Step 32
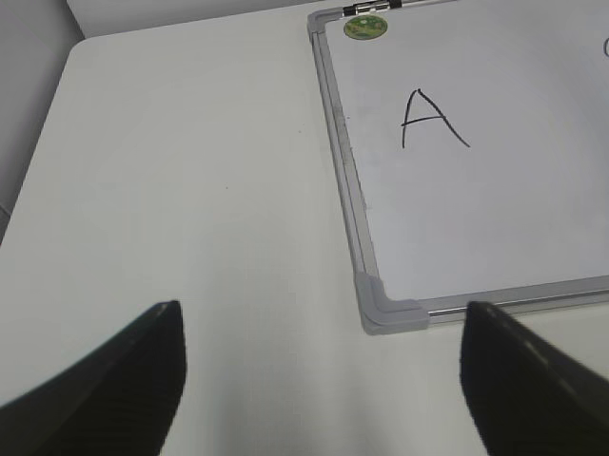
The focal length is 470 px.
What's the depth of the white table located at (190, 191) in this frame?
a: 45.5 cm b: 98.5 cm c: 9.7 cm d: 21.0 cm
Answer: a
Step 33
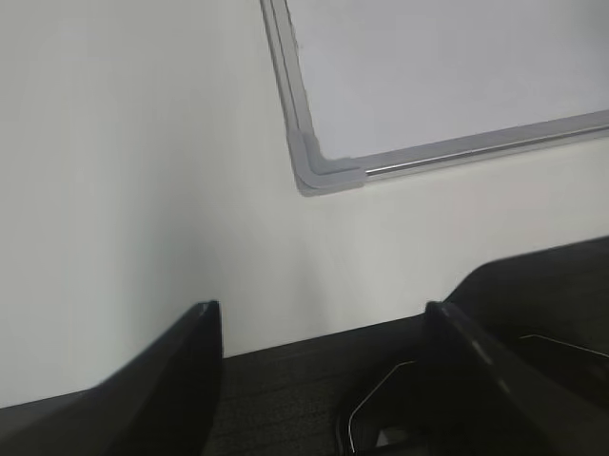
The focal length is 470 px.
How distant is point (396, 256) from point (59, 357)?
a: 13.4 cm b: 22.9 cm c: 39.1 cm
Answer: b
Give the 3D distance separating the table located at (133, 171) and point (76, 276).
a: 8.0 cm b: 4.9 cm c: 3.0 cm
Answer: a
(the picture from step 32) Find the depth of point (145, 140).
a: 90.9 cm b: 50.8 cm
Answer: b
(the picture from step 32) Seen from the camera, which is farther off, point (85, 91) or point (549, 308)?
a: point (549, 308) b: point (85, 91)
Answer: b
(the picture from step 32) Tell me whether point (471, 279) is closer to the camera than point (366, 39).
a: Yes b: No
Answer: a
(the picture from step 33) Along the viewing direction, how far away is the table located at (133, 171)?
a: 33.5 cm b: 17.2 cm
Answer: a
